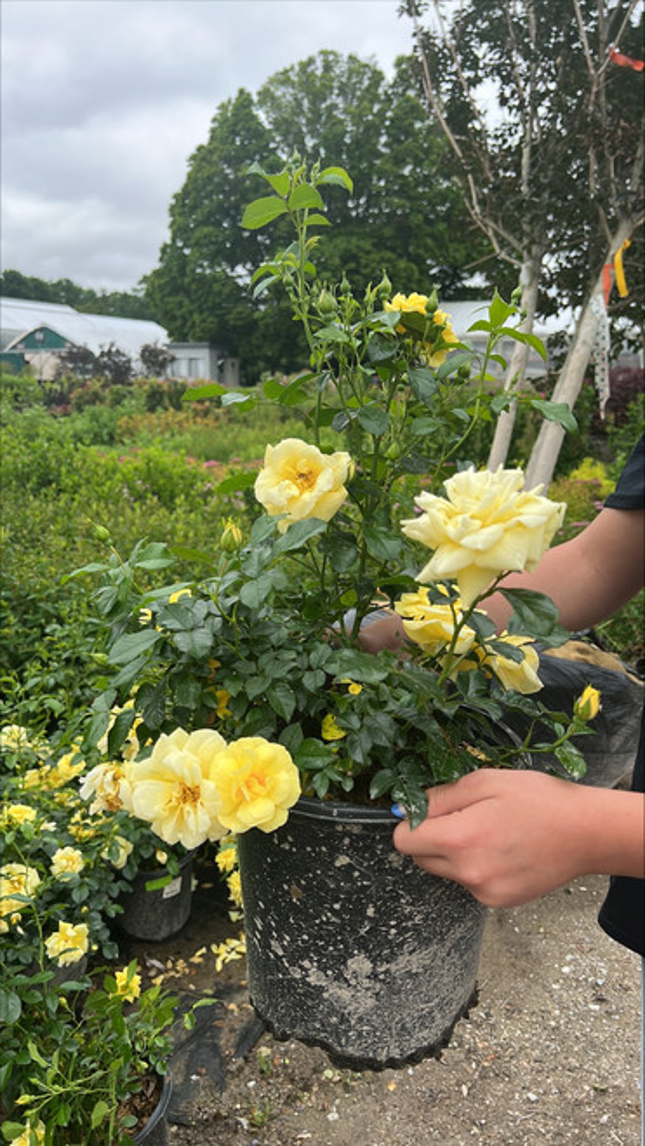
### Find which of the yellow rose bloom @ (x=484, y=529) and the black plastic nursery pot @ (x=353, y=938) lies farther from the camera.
The black plastic nursery pot

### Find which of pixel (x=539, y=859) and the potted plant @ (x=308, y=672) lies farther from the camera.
The potted plant @ (x=308, y=672)

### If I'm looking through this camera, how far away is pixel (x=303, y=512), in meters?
0.869 meters

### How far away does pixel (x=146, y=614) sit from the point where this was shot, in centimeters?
97.8 centimeters

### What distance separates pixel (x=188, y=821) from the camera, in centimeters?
83.1 centimeters

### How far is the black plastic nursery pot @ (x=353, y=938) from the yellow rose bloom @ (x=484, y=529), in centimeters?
45.3 centimeters

